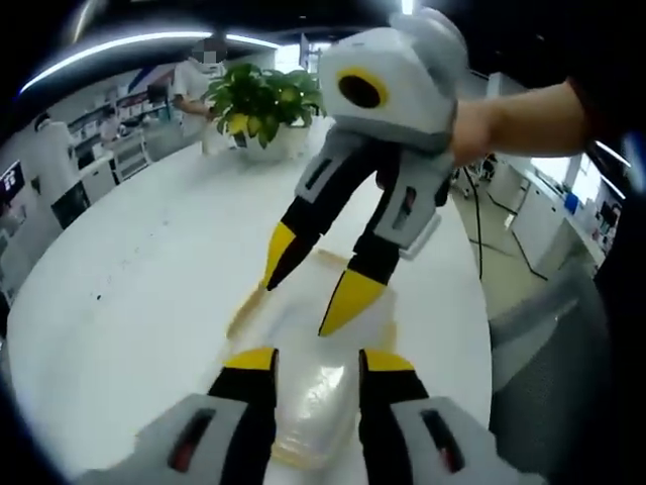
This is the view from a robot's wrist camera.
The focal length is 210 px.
1. Between the surface at (145, 170) and the surface at (303, 308), what's closest to the camera?
the surface at (303, 308)
2. what depth is the surface at (325, 270) at
291 mm
3. Camera distance of the surface at (225, 197)?
431 mm
